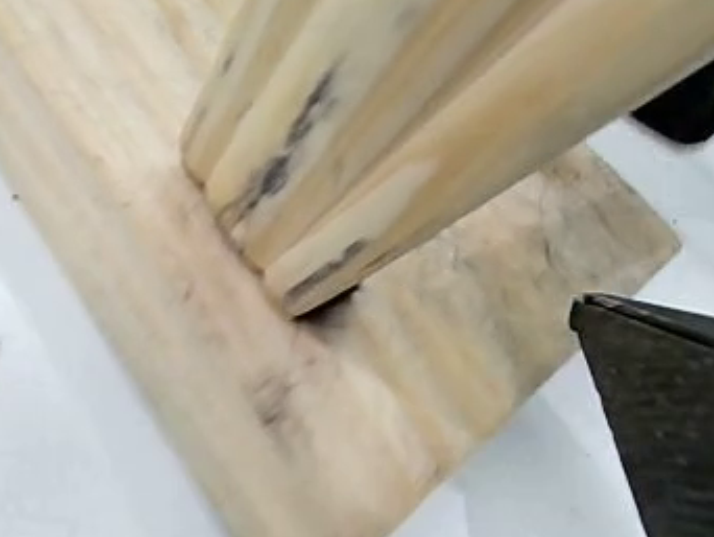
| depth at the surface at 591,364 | 3.7 inches |
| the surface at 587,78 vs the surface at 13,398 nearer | the surface at 587,78 |
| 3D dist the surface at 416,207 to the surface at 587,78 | 1.0 inches |
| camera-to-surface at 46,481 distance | 3.8 inches |
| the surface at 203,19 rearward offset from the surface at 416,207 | 2.3 inches |
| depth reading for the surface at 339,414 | 4.1 inches |
